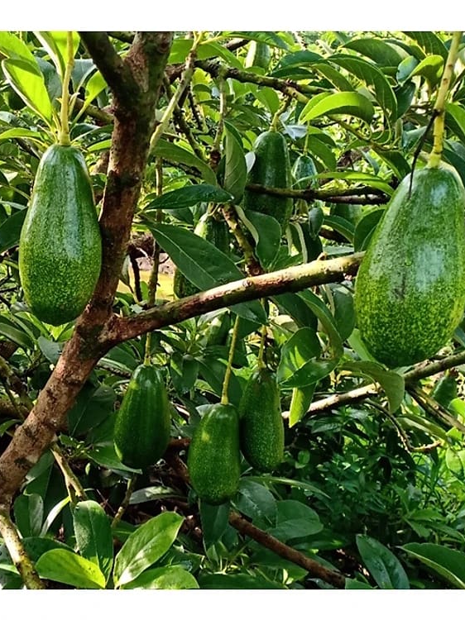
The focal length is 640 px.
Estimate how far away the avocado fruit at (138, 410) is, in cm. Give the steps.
Edge pixels: (150, 364), (138, 468)
Real size: about 16.4 cm
Size in pixels = sqrt((150 - 138)^2 + (468 - 364)^2) = 105 px
Distance = focal length * real size / size in pixels = 640 * 16.4 / 105 = 100.0 cm
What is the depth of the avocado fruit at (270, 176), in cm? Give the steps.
Edge pixels: (279, 132), (265, 215)
Real size: about 12.9 cm
Size in pixels = sqrt((279 - 265)^2 + (215 - 132)^2) = 84 px
Distance = focal length * real size / size in pixels = 640 * 12.9 / 84 = 98.3 cm
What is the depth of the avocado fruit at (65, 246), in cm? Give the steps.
Edge pixels: (61, 144), (59, 325)
Real size: about 18.9 cm
Size in pixels = sqrt((61 - 59)^2 + (325 - 144)^2) = 181 px
Distance = focal length * real size / size in pixels = 640 * 18.9 / 181 = 66.8 cm
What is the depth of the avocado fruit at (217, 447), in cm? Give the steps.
Edge pixels: (218, 403), (217, 504)
Real size: about 15.4 cm
Size in pixels = sqrt((218 - 217)^2 + (504 - 403)^2) = 101 px
Distance = focal length * real size / size in pixels = 640 * 15.4 / 101 = 97.6 cm
